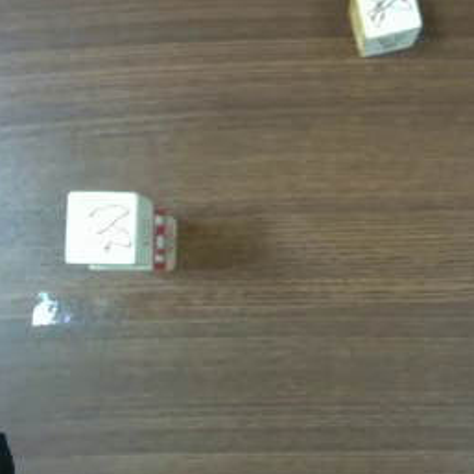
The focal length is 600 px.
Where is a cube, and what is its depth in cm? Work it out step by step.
Position in the image: (386, 10)
Endpoints: (353, 23), (417, 7)
Size in the image = √((417 - 353)² + (23 - 7)²) = 66 px
Physical size ≈ 3.5 cm
Depth = focal length · physical size / size in the image = 600 · 3.5 / 66 = 31.8 cm
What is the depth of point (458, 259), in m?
0.344
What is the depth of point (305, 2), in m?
0.351
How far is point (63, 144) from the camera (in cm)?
34.6
